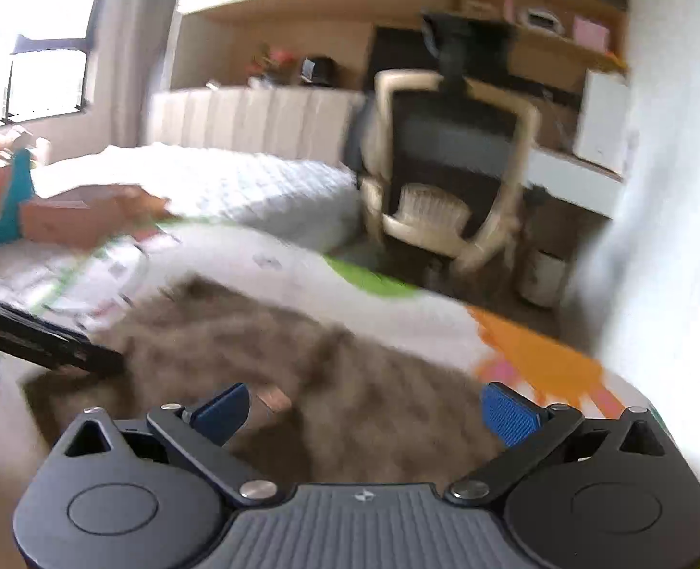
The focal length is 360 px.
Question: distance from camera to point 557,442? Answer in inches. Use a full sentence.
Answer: The estimated depth of point 557,442 from the camera is 2.5in.

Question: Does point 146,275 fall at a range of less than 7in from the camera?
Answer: No

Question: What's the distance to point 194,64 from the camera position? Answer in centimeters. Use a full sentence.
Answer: The range from the camera to point 194,64 is 172.0cm.

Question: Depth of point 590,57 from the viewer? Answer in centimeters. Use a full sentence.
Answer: Seen from the camera, point 590,57 lies at a depth of 114.6cm.

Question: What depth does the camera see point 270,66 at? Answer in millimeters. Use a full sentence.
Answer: The z-distance from the camera to point 270,66 is 1566mm.

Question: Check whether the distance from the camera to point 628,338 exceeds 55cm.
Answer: Yes

